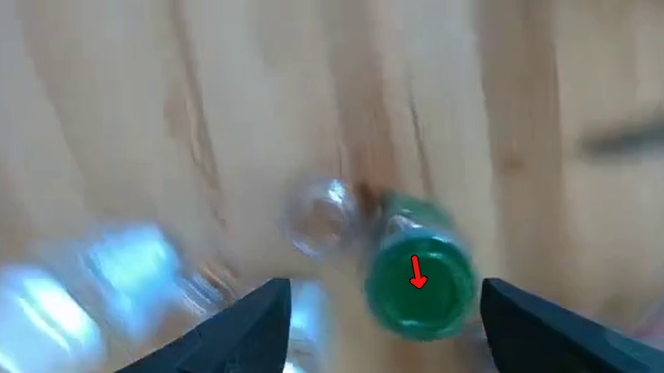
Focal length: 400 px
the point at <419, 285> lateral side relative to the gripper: Right
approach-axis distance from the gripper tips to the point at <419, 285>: 4 centimetres
